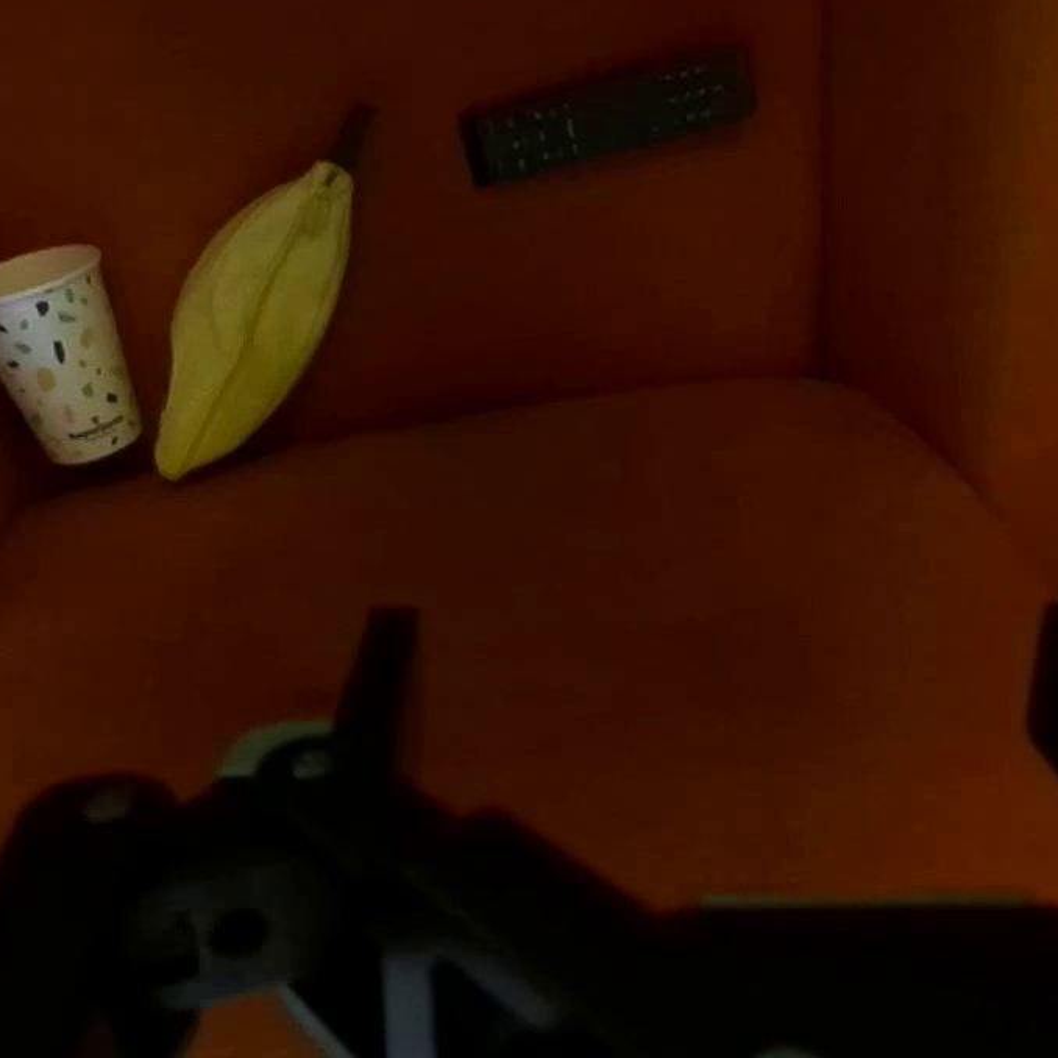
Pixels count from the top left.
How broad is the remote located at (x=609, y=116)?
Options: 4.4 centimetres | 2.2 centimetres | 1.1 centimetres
4.4 centimetres
